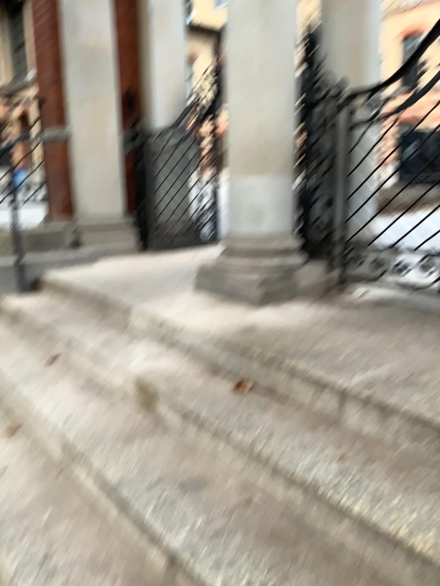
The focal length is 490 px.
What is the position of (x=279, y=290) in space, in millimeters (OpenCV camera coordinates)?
(331, 23, 2668)

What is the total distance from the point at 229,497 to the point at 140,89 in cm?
406

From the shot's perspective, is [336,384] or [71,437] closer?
[336,384]

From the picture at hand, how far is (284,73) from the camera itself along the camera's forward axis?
8.27 ft

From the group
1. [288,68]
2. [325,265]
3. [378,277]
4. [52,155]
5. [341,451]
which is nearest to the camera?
[341,451]

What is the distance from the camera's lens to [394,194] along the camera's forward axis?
2.52 m

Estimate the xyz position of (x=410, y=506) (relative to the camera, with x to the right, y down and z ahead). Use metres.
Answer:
(0.48, 0.55, 1.23)

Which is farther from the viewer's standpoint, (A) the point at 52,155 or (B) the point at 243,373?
(A) the point at 52,155

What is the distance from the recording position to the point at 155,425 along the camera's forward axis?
1.92 m

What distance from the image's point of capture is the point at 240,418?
1.67 metres

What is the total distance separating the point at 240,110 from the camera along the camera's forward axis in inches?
101

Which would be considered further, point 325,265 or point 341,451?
point 325,265

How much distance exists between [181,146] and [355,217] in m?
2.52

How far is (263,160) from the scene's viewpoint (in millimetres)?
2576

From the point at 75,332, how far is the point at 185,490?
4.85 feet

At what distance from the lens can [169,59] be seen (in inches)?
179

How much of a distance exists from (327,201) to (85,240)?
7.37ft

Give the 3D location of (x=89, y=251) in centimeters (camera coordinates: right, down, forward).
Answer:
(-114, -30, 427)

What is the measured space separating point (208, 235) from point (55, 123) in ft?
5.68

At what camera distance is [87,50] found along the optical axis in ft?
13.4

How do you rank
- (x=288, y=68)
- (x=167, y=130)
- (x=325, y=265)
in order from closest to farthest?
(x=288, y=68), (x=325, y=265), (x=167, y=130)

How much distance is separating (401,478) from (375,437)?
0.18 m

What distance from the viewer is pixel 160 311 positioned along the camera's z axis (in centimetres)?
265
